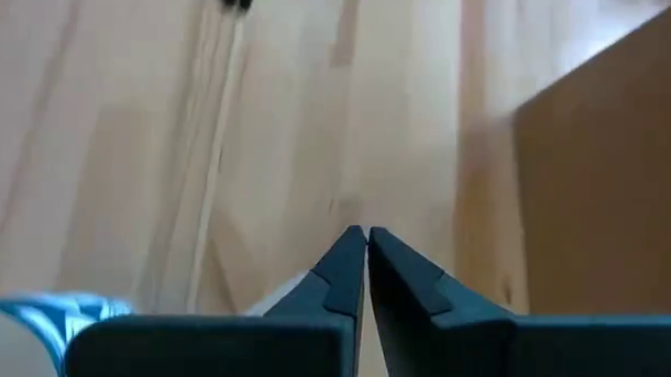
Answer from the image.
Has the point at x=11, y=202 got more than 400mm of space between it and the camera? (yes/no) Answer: no
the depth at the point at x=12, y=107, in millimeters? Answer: 235mm from the camera.
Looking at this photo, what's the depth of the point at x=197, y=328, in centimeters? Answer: Its depth is about 3.4cm.
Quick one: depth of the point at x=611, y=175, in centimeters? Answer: 21.0cm or so.
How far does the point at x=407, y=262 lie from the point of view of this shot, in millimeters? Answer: 79mm.
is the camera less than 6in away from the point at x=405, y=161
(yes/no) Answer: no
